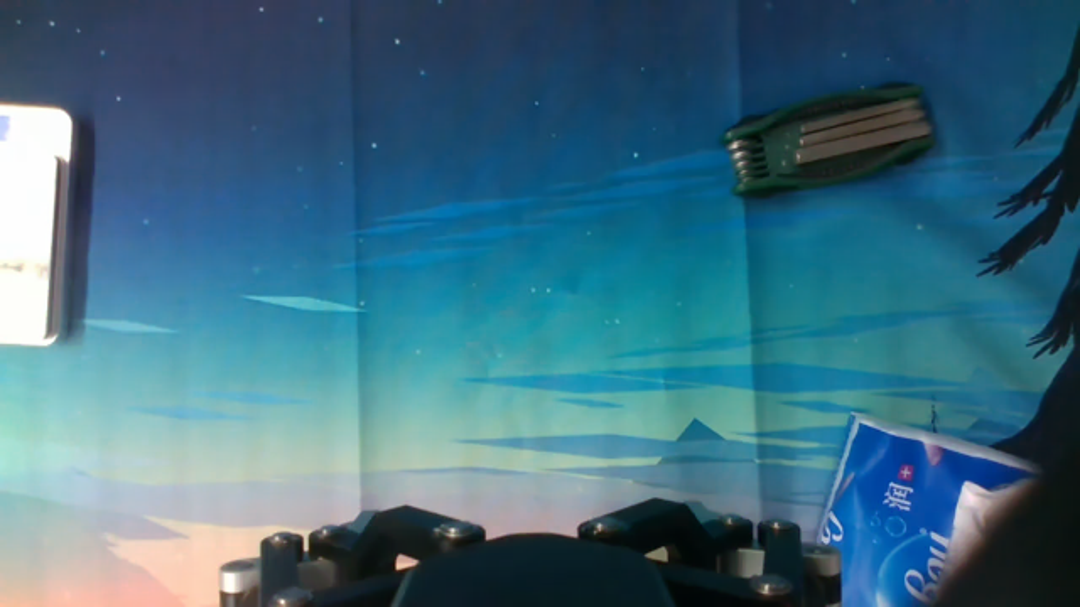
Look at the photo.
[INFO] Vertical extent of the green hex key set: 0.017 m
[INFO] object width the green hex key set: 0.045 m
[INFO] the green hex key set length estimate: 0.104 m
